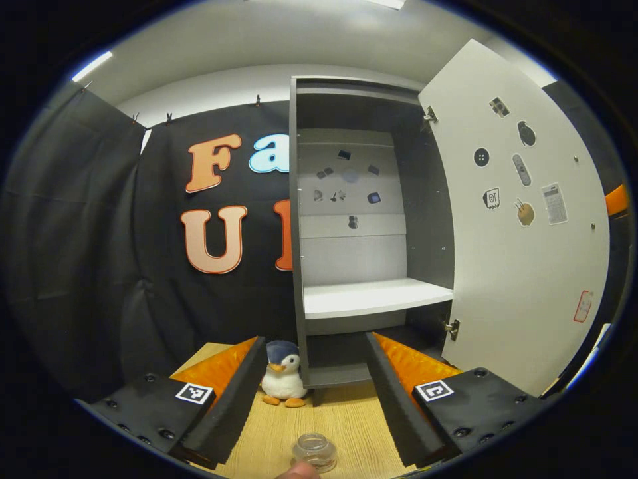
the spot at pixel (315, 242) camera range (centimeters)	65.4
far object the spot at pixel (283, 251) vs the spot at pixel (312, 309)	spot at pixel (283, 251)
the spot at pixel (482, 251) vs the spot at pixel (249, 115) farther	spot at pixel (249, 115)
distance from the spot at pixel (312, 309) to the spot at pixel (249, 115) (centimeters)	107.5
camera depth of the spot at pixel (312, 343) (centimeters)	56.5
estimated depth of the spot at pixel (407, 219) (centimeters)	66.0
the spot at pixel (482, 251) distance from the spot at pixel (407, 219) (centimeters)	36.0
